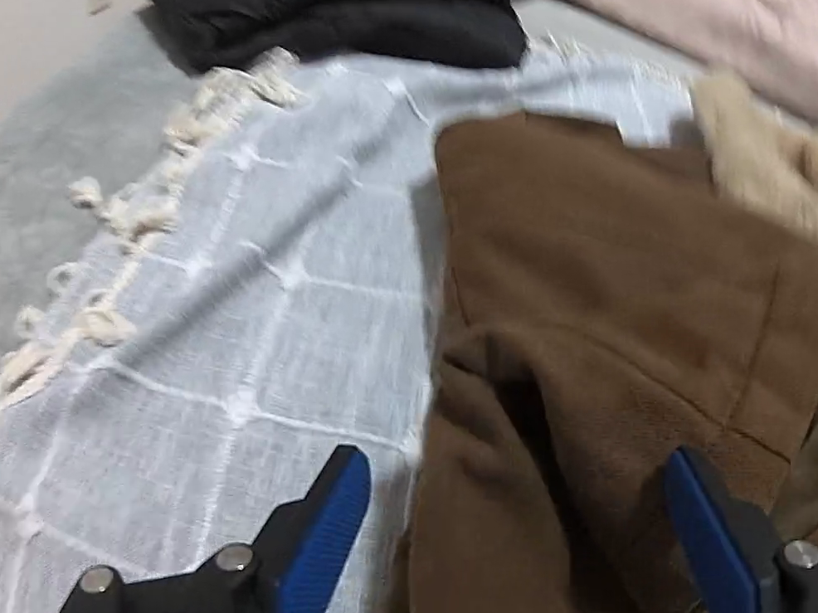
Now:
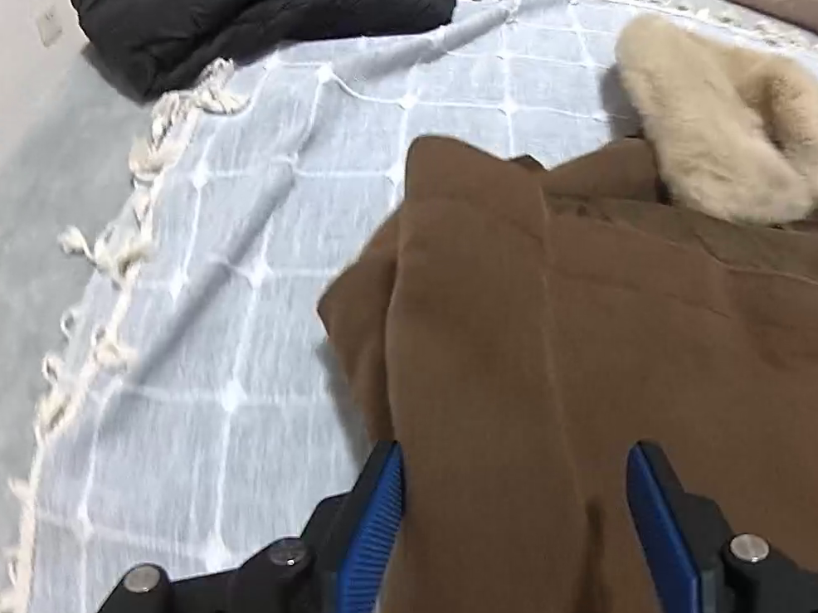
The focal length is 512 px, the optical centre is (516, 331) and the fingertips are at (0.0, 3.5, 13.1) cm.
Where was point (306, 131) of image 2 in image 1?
[369, 139]
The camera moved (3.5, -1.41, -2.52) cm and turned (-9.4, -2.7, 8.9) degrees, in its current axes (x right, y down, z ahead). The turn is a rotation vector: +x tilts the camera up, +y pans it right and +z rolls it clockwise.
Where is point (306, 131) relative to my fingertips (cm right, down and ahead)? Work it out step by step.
Same point in image 1: (369, 139)
Lens distortion: too large to triangulate
Depth by eye: about 25.8 cm
Right of the camera: about -11.9 cm
Down from the camera: about -11.4 cm
From the fingertips = (right, down, depth) - fingertips = (-11.9, -11.4, 25.8) - (0.0, 3.5, 13.1) = (-11.9, -14.9, 12.7) cm
Is that point where the fingertips would close? no
